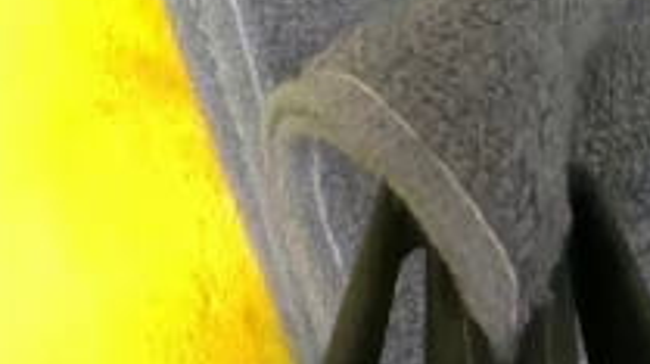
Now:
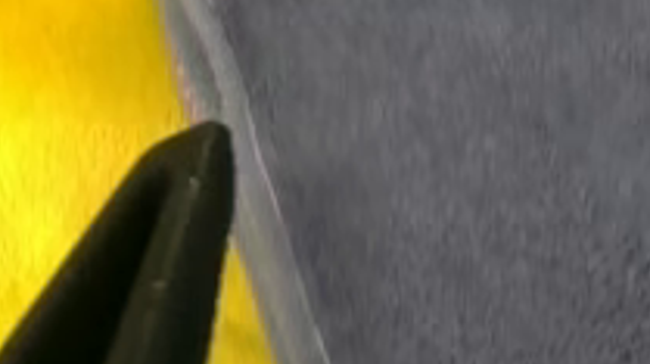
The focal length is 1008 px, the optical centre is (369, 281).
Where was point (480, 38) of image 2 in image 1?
out of view
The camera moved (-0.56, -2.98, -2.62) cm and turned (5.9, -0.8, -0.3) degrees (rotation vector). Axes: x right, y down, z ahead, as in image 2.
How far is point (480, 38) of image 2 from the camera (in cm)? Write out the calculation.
In image 1: out of view, so can't triangulate
Estimated depth: about 17.6 cm
